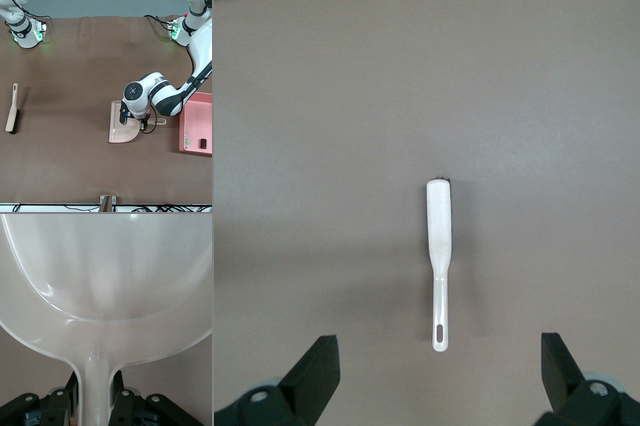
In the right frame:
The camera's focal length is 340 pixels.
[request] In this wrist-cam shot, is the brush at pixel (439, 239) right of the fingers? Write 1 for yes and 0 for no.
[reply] 0
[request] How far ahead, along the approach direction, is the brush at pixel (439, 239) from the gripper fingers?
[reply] 41.4cm.
